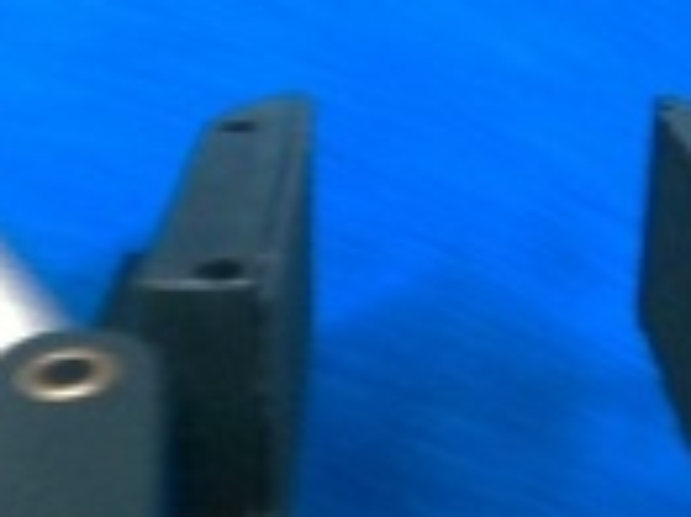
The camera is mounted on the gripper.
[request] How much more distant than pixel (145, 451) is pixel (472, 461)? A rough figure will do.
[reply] Roughly 7cm.
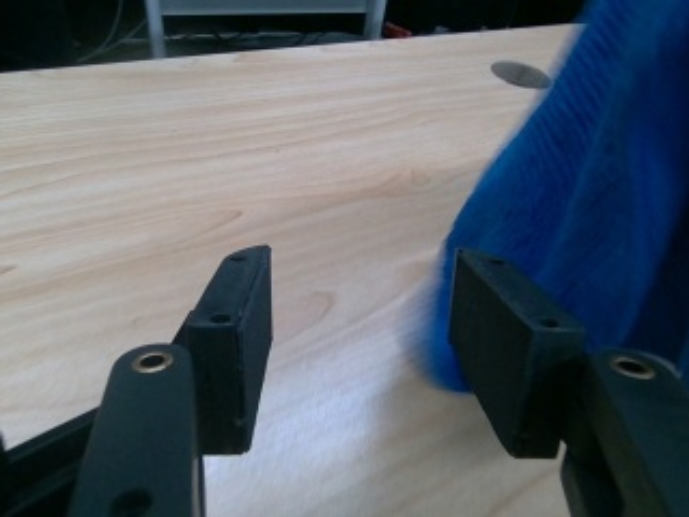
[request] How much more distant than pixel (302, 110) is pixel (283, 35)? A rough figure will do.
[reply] Roughly 160cm.
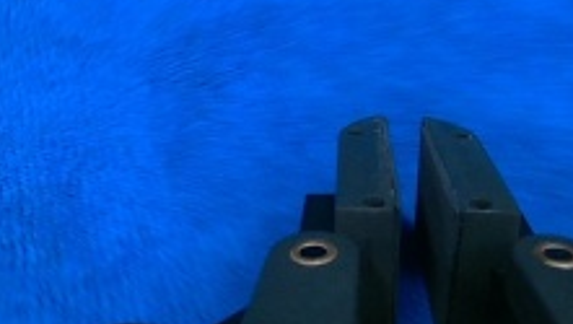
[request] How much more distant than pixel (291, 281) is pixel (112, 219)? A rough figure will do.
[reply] Roughly 6cm.
